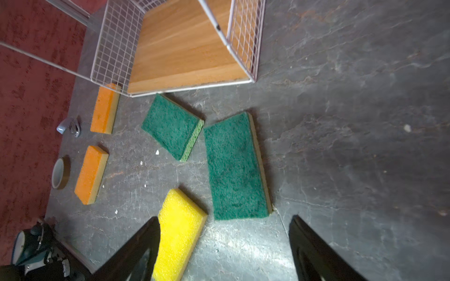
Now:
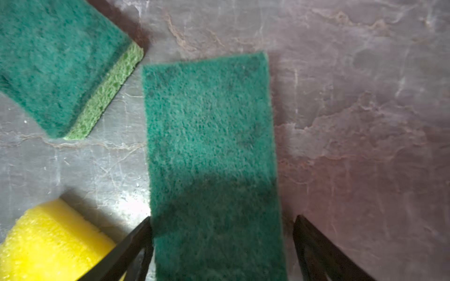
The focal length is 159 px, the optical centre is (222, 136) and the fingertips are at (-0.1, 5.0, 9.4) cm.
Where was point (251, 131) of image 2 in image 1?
[243, 144]
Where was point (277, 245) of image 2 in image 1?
[259, 194]
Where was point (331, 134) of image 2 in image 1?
[292, 139]
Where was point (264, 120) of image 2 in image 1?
[248, 138]
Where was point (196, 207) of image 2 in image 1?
[226, 180]
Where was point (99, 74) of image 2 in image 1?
[190, 134]
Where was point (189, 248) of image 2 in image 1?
[224, 198]
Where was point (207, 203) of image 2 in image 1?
[229, 178]
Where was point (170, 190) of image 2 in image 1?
[215, 174]
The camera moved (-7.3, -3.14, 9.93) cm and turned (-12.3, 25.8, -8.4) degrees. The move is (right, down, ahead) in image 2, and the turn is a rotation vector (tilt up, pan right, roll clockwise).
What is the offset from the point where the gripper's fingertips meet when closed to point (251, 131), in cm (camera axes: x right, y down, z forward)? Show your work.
In image 1: (243, 144)
Lens distortion: small
With the camera's turn undone = (243, 144) rotated by (12.3, -25.8, 8.4) degrees = (170, 106)
Shift in x = 170 − 251 = -81 px
Pixels from centre = 170 − 222 = -52 px
Depth = (focal length × move right − pixels from centre × move ahead) / shift = (159 × (-7.3) − (-52) × 9.93) / (-81) = (-1160.7 − (-516.36)) / (-81) = -644.34 / (-81) = 8.0 cm
Right of the camera = (x − centre x) × depth / focal length = (251 − 222) × 8.0 / 159 = 1.5 cm
Down from the camera = (y − centre y) × depth / focal length = (131 − 136) × 8.0 / 159 = -0.3 cm
Offset = (right, down, depth) − fingertips = (1.5, -0.3, 8.0) − (-0.1, 5.0, 9.4) = (1.6, -5.3, -1.4) cm
If I closed now, would that point be between the fingertips? no
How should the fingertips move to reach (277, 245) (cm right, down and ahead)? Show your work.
In image 1: (259, 194)
Lens distortion: small
With the camera's turn undone = (259, 194) rotated by (12.3, -25.8, 8.4) degrees = (180, 157)
Shift in x = 180 − 277 = -97 px
Pixels from centre = 180 − 222 = -42 px
Depth = (focal length × move right − pixels from centre × move ahead) / shift = (159 × (-7.3) − (-42) × 9.93) / (-97) = (-1160.7 − (-417.06)) / (-97) = -743.64 / (-97) = 7.7 cm
Right of the camera ≈ 2.7 cm
Down from the camera ≈ 4.9 cm
Offset = (right, down, depth) − fingertips = (2.7, 4.9, 7.7) − (-0.1, 5.0, 9.4) = (2.8, -0.1, -1.7) cm
If I closed now, would that point be between the fingertips? maybe
